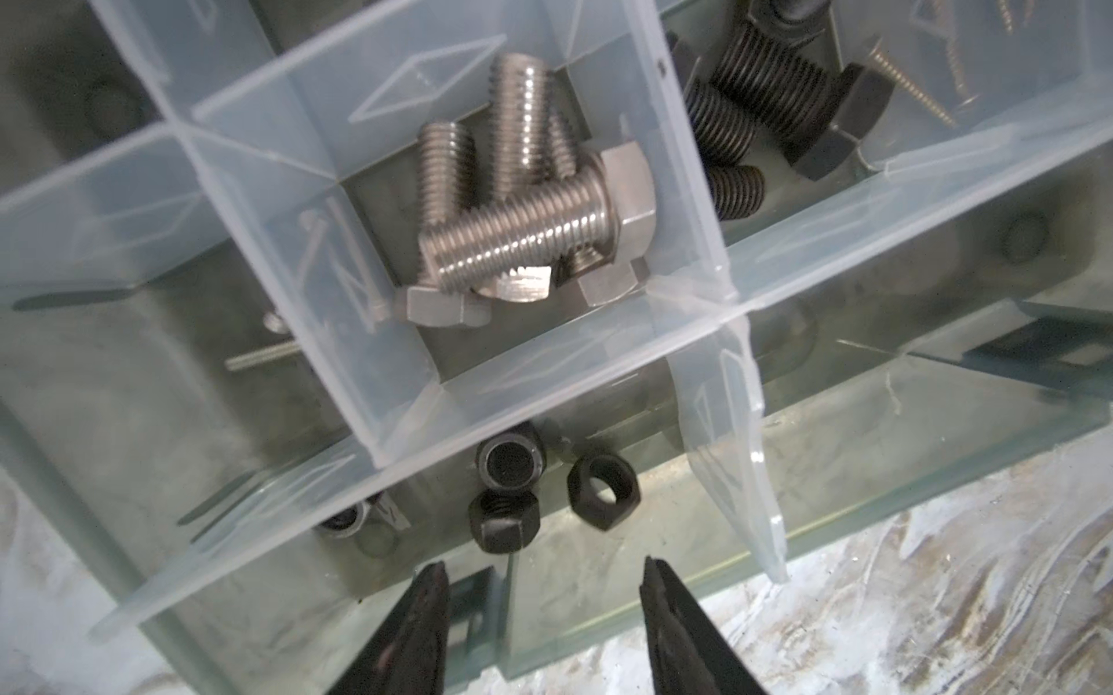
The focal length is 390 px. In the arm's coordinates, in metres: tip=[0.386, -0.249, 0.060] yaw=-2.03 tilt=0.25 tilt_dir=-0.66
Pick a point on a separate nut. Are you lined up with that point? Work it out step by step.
Separate nut: at (604, 467)
Spot straight below the gripper: (539, 506)
Offset right in the image ≈ 0.023 m
Offset up in the image ≈ 0.010 m
Image right, in the arm's axes = (cos(yaw), sin(yaw)) = (cos(-2.03), sin(-2.03)) = (-0.443, -0.896)
Image up, in the arm's axes = (-sin(yaw), cos(yaw)) = (0.896, -0.443)
Move = offset right * image right + offset up * image up = 0.023 * (-0.443, -0.896) + 0.010 * (0.896, -0.443) = (-0.001, -0.025) m
Goal = tip + move = (0.386, -0.249) + (-0.001, -0.025) = (0.385, -0.274) m
Distance to move = sqrt((-0.001)^2 + (-0.025)^2) = 0.025 m
Lined up (within 0.02 m)? 0.025 >= 0.02, so no
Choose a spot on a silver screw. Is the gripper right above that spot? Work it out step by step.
Silver screw: at (875, 56)
Spot straight below the gripper: (539, 506)
Offset right in the image ≈ 0.087 m
Offset up in the image ≈ 0.121 m
Image right, in the arm's axes = (cos(yaw), sin(yaw)) = (cos(-2.03), sin(-2.03)) = (-0.443, -0.896)
Image up, in the arm's axes = (-sin(yaw), cos(yaw)) = (0.896, -0.443)
Move = offset right * image right + offset up * image up = 0.087 * (-0.443, -0.896) + 0.121 * (0.896, -0.443) = (0.070, -0.132) m
Goal = tip + move = (0.386, -0.249) + (0.070, -0.132) = (0.456, -0.381) m
Distance to move = sqrt(0.070^2 + (-0.132)^2) = 0.149 m
Lined up (within 0.02 m)? 0.149 >= 0.02, so no
